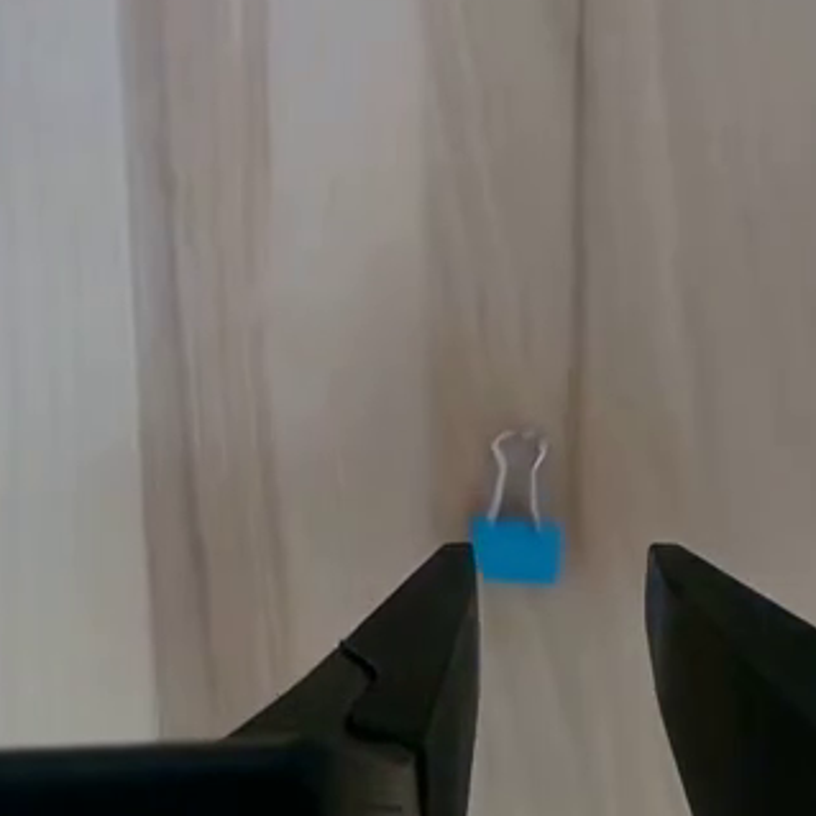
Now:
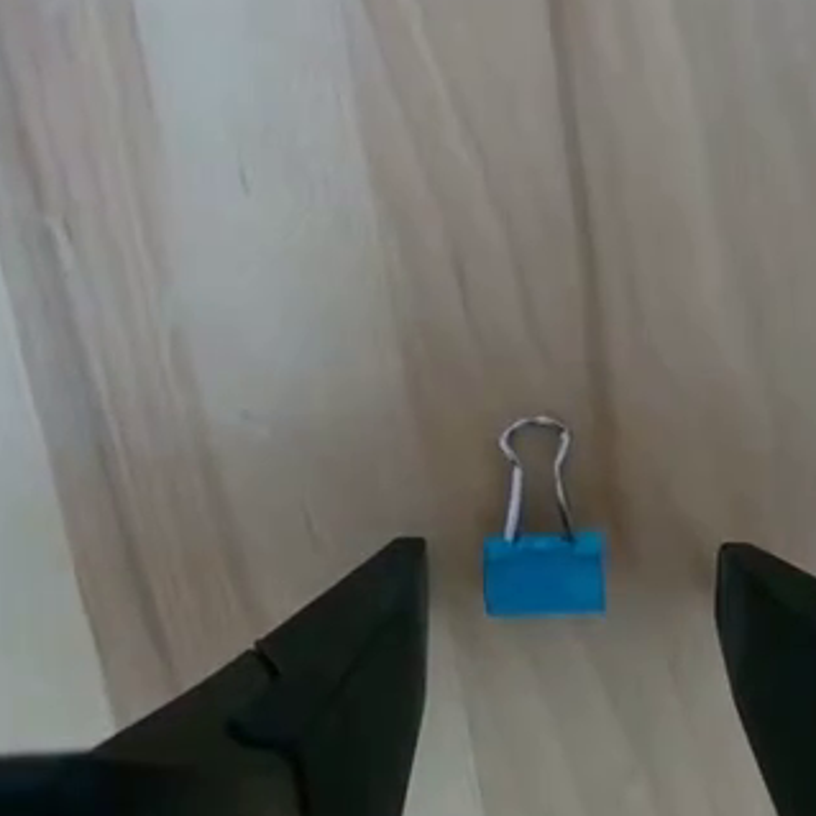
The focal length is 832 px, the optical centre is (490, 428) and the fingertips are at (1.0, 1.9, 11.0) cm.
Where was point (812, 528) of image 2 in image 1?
[720, 530]
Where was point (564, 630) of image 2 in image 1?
[521, 596]
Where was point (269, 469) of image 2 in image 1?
[318, 457]
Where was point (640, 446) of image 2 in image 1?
[597, 462]
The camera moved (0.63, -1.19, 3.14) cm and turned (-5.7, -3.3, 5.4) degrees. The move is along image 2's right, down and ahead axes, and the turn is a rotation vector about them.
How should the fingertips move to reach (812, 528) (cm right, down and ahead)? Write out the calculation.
Same point in image 1: (720, 530)
Lens distortion: small
With the camera's turn undone = (720, 530) rotated by (5.7, 3.3, -5.4) degrees = (776, 423)
Parallax in y = 423 - 528 = -105 px
Pixels from centre = 423 - 428 = -5 px
Depth = (focal length × move down - pixels from centre × move ahead) / parallax = (832 × (-1.19) - (-5) × 3.14) / (-105) = (-990.08 - (-15.7)) / (-105) = -974.38 / (-105) = 9.3 cm
Right of the camera = (x - centre x) × depth / focal length = (812 - 490) × 9.3 / 832 = 3.6 cm
Down from the camera = (y - centre y) × depth / focal length = (528 - 428) × 9.3 / 832 = 1.1 cm
From the fingertips = (right, down, depth) - fingertips = (3.6, 1.1, 9.3) - (1.0, 1.9, 11.0) = (2.6, -0.8, -1.7) cm
Would closing now pinch that exact spot? maybe
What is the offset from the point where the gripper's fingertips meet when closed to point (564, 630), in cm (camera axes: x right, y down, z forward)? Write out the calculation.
Same point in image 1: (521, 596)
Lens distortion: small
With the camera's turn undone = (521, 596) rotated by (5.7, 3.3, -5.4) degrees = (580, 506)
Parallax in y = 506 - 630 = -124 px
Pixels from centre = 506 - 428 = 78 px
Depth = (focal length × move down - pixels from centre × move ahead) / parallax = (832 × (-1.19) - 78 × 3.14) / (-124) = (-990.08 - 244.92) / (-124) = -1235 / (-124) = 10.0 cm
Right of the camera = (x - centre x) × depth / focal length = (564 - 490) × 10.0 / 832 = 0.9 cm
Down from the camera = (y - centre y) × depth / focal length = (630 - 428) × 10.0 / 832 = 2.4 cm
From the fingertips = (right, down, depth) - fingertips = (0.9, 2.4, 10.0) - (1.0, 1.9, 11.0) = (-0.1, 0.5, -1.0) cm
Would closing now pinch that exact spot? yes
